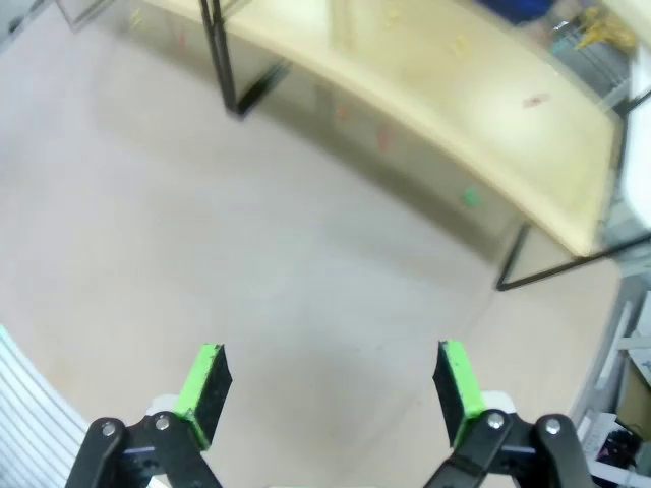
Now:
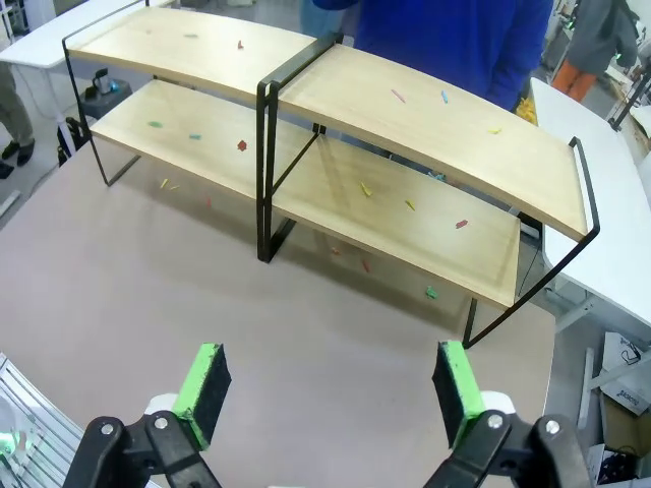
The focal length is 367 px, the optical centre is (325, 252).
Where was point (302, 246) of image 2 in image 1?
[295, 102]
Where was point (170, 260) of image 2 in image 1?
[119, 115]
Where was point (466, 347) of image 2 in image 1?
[501, 289]
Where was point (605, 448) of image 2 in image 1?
[615, 420]
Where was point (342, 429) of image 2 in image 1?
[297, 374]
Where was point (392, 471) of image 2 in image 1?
[354, 444]
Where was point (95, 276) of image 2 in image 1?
[37, 138]
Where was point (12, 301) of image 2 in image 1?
out of view
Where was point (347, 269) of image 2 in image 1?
[352, 142]
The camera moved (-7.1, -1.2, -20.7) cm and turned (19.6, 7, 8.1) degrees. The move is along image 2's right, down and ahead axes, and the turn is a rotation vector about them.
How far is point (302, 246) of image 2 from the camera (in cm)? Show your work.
Match in image 1: (295, 102)
Lens distortion: too large to triangulate
Estimated depth: about 69.4 cm
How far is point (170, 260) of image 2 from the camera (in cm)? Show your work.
Match in image 1: (119, 115)
Lens distortion: too large to triangulate
Estimated depth: about 63.6 cm
